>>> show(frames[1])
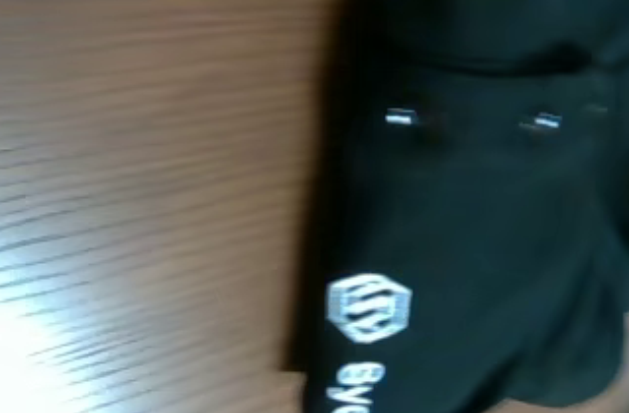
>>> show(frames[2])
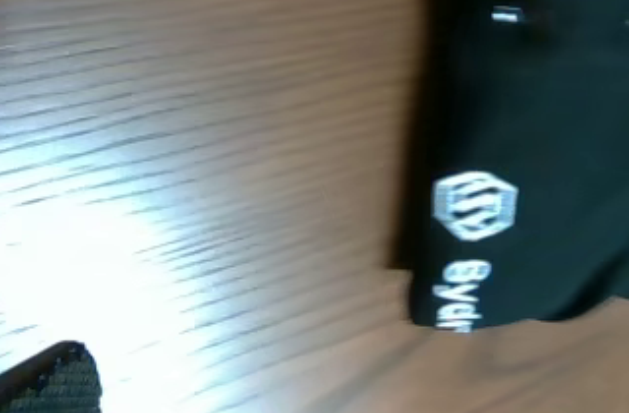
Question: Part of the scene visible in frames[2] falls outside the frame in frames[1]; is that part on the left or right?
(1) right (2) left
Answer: 2

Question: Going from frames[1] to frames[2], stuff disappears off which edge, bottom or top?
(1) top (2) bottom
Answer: 1

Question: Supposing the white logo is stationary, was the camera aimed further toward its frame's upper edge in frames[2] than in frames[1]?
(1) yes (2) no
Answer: 2

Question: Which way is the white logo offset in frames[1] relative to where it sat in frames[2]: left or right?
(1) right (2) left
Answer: 2

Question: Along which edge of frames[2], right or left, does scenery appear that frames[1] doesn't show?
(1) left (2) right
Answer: 1

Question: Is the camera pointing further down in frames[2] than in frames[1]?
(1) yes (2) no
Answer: 1

